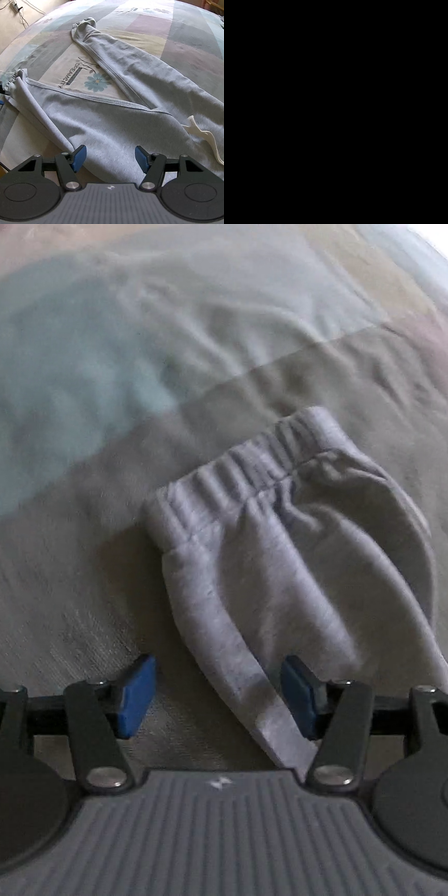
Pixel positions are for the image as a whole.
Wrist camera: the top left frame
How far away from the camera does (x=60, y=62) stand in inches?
15.61

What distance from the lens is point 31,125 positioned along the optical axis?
0.300 m

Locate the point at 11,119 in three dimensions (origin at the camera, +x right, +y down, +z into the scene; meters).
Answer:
(-0.330, 0.020, 0.324)

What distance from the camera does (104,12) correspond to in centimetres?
58.4

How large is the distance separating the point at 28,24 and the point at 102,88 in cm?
186.4

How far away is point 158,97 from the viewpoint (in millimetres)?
280

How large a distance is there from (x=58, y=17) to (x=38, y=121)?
2.901 ft

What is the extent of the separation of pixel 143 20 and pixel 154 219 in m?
0.671

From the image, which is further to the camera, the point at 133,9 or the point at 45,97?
the point at 133,9

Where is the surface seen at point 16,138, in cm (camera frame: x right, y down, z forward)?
(-27.9, 7.2, 29.1)

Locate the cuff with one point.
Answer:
(15,77)

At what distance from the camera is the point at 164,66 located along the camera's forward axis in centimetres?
31.5

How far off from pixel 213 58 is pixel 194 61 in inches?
4.23

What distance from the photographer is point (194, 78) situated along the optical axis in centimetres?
29.3

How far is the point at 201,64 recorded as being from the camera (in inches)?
12.32

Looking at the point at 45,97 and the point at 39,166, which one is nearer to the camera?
the point at 39,166

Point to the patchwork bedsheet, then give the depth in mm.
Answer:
[192,51], 344 mm

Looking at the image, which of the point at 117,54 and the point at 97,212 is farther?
the point at 117,54

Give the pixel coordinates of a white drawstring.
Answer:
(209,137)

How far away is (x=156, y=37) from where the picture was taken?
39.8 centimetres
